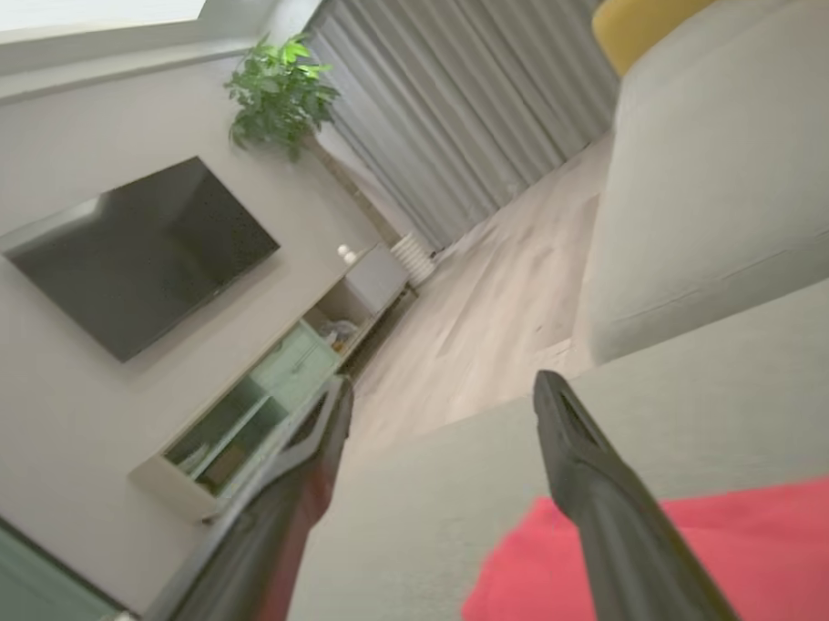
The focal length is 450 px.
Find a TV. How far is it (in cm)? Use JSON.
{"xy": [138, 253], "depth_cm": 215.5}
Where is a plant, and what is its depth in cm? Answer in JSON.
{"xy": [275, 86], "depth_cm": 280.2}
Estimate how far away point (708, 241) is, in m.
0.47
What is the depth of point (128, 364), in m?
2.02
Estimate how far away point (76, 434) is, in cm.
178.1
